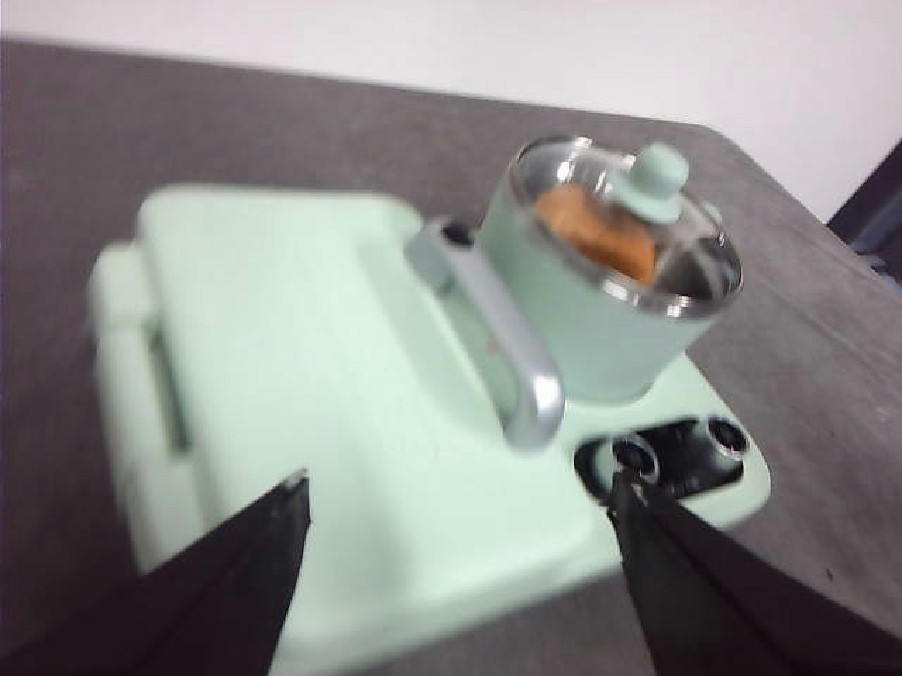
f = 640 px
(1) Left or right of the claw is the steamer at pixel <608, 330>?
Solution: Right.
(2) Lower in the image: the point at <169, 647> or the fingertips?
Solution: The point at <169, 647>.
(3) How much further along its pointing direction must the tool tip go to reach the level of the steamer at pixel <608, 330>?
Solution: About 220 mm.
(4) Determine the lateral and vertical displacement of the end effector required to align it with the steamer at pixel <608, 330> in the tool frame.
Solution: Right by 78 mm / down by 45 mm.
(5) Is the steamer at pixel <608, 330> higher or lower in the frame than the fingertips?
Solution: Higher.
